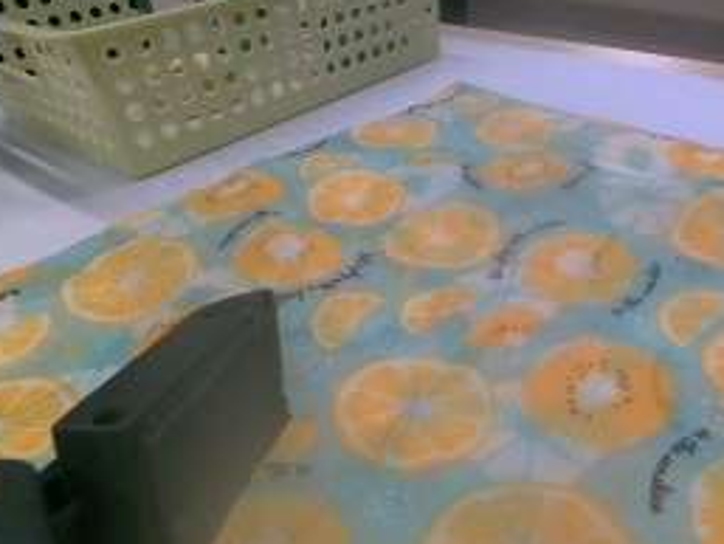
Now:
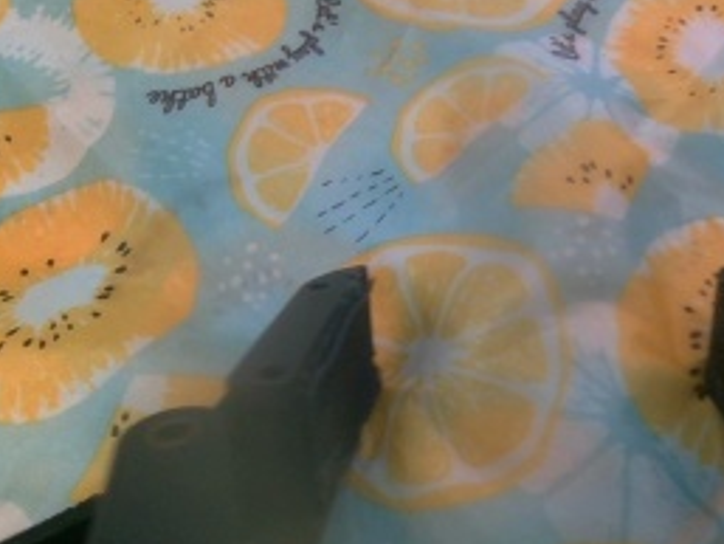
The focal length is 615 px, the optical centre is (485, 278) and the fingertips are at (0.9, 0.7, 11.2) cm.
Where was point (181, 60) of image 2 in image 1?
[286, 280]
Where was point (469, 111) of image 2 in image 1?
[440, 305]
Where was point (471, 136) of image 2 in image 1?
[442, 315]
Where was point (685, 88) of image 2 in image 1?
[561, 283]
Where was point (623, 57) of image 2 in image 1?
[527, 272]
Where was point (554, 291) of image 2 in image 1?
[487, 379]
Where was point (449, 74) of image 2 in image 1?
[430, 289]
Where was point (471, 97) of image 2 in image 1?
[442, 299]
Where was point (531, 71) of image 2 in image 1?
[475, 287]
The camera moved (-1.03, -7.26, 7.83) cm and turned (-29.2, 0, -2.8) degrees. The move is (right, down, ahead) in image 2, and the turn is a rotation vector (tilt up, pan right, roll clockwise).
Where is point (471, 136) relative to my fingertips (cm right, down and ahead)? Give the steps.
In image 1: (442, 315)
Lens distortion: small
With the camera's turn undone = (442, 315) rotated by (29.2, 0, 2.8) degrees = (444, -21)
Parallax in y = -21 - 136 = -157 px
Pixels from centre = -21 - 278 = -299 px
Depth = (focal length * move down - pixels from centre * move ahead) / parallax = (615 * (-7.26) - (-299) * 7.83) / (-157) = (-4464.9 - (-2341.17)) / (-157) = -2123.73 / (-157) = 13.5 cm
Right of the camera = (x - centre x) * depth / focal length = (471 - 485) * 13.5 / 615 = -0.3 cm
Down from the camera = (y - centre y) * depth / focal length = (136 - 278) * 13.5 / 615 = -3.1 cm
Offset = (right, down, depth) - fingertips = (-0.3, -3.1, 13.5) - (0.9, 0.7, 11.2) = (-1.2, -3.8, 2.3) cm
If I closed now, would that point be between the fingertips? no
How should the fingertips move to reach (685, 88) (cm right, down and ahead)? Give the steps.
In image 1: (561, 283)
Lens distortion: small
With the camera's turn undone = (561, 283) rotated by (29.2, 0, 2.8) degrees = (580, -54)
Parallax in y = -54 - 88 = -142 px
Pixels from centre = -54 - 278 = -332 px
Depth = (focal length * move down - pixels from centre * move ahead) / parallax = (615 * (-7.26) - (-332) * 7.83) / (-142) = (-4464.9 - (-2599.56)) / (-142) = -1865.34 / (-142) = 13.1 cm
Right of the camera = (x - centre x) * depth / focal length = (685 - 485) * 13.1 / 615 = 4.3 cm
Down from the camera = (y - centre y) * depth / focal length = (88 - 278) * 13.1 / 615 = -4.0 cm
Offset = (right, down, depth) - fingertips = (4.3, -4.0, 13.1) - (0.9, 0.7, 11.2) = (3.4, -4.7, 1.9) cm
If I closed now, would that point be between the fingertips? no
